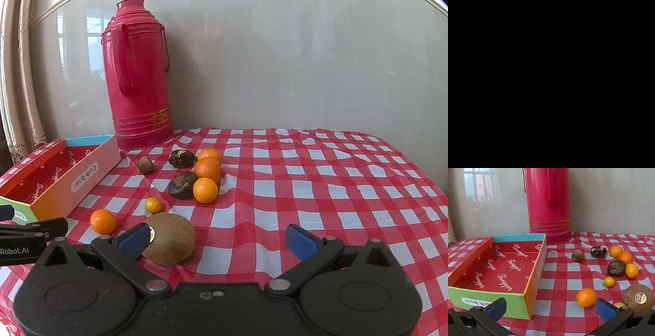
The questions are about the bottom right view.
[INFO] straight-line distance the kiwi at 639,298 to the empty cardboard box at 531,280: 17 centimetres.
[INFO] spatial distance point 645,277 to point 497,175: 64 centimetres.
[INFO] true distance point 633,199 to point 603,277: 42 centimetres.
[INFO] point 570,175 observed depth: 47 centimetres.
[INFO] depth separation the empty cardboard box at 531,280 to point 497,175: 29 centimetres.
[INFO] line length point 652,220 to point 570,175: 42 centimetres.
